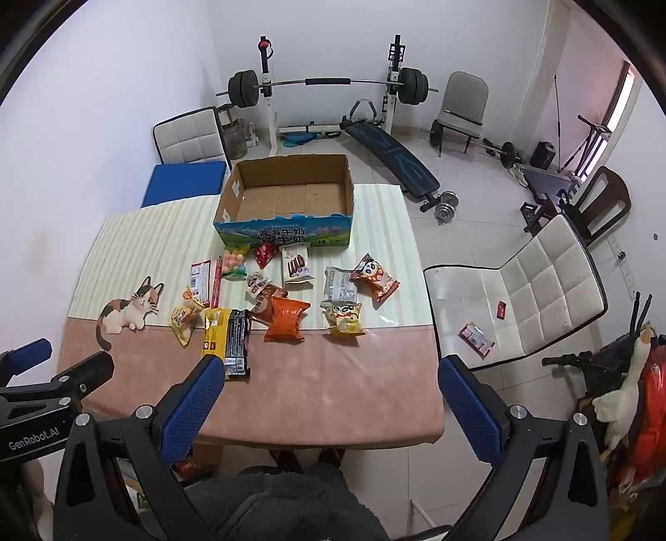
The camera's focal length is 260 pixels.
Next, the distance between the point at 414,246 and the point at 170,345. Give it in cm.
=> About 67.1 centimeters apart.
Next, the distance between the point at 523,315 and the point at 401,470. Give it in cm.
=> About 85.9 centimeters apart.
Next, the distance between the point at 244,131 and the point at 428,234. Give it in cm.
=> About 181.2 centimeters apart.
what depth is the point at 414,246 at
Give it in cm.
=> 65.1 centimeters, roughly.
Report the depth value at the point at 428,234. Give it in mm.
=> Its depth is about 1563 millimeters.
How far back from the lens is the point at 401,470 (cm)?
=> 91.5 centimeters or so.
